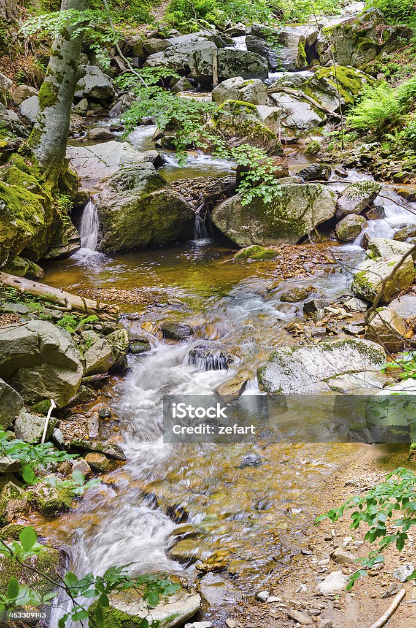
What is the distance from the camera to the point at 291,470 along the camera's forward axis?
397 cm

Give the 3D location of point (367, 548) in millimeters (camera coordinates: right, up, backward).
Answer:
(1065, -1570, -2852)

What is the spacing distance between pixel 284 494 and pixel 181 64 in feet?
62.7

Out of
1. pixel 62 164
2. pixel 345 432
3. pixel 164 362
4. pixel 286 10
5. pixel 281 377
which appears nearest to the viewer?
pixel 345 432

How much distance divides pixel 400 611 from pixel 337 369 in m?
2.86

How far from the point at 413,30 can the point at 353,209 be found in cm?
1187

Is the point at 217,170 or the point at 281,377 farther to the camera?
the point at 217,170

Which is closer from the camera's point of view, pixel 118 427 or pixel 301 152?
pixel 118 427

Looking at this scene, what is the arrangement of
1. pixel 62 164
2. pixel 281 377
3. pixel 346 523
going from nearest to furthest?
pixel 346 523 < pixel 281 377 < pixel 62 164

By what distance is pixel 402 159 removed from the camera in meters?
11.2

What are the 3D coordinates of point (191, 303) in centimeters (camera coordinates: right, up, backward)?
(-28, 17, -730)

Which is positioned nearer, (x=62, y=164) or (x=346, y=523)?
(x=346, y=523)

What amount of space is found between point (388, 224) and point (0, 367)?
25.7 ft

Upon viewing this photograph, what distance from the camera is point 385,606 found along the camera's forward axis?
7.70 feet

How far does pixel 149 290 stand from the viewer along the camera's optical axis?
7.79 meters

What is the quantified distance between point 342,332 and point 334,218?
437 cm

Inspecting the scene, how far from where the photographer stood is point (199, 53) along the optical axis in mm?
18156

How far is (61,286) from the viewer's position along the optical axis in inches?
301

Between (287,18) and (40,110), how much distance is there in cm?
856

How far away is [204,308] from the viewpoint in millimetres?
7141

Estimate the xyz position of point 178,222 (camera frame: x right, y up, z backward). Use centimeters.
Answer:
(-65, 206, -958)

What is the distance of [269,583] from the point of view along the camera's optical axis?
2.86 metres

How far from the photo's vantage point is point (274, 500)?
3652mm
